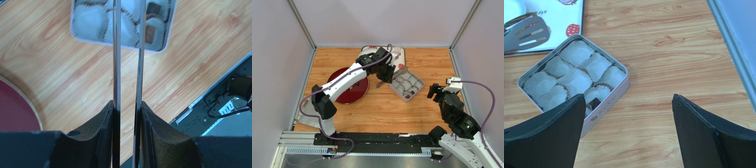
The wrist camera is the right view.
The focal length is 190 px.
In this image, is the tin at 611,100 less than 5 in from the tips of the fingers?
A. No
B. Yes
A.

